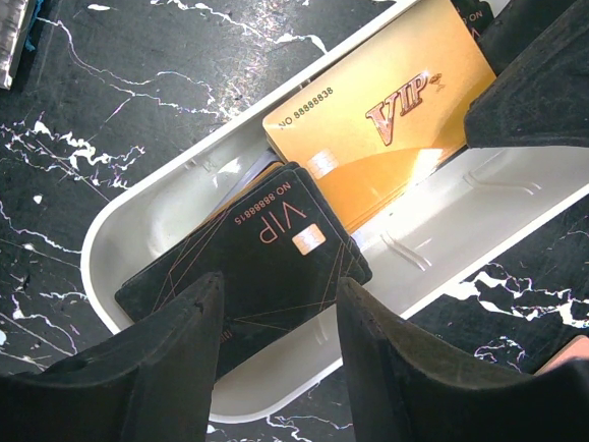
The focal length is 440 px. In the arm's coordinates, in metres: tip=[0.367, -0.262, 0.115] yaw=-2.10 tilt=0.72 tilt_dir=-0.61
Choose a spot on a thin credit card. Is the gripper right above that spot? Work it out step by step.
Thin credit card: pixel (281, 254)
Where the gripper would land: (274, 269)
Offset right in the picture: about 0.003 m
Offset up in the picture: about 0.006 m
Picture right, in the arm's axes = (cos(yaw), sin(yaw)) = (cos(-2.10), sin(-2.10)) = (-0.505, -0.863)
Picture up, in the arm's axes = (-sin(yaw), cos(yaw)) = (0.863, -0.505)
Move = offset right * picture right + offset up * picture up = 0.003 * (-0.505, -0.863) + 0.006 * (0.863, -0.505) = (0.004, -0.006) m
New position = tip + move = (0.367, -0.262) + (0.004, -0.006) = (0.371, -0.268) m
Length of the move = sqrt(0.004^2 + (-0.006)^2) = 0.007 m
Lined up (within 0.02 m)? 0.007 < 0.02, so yes
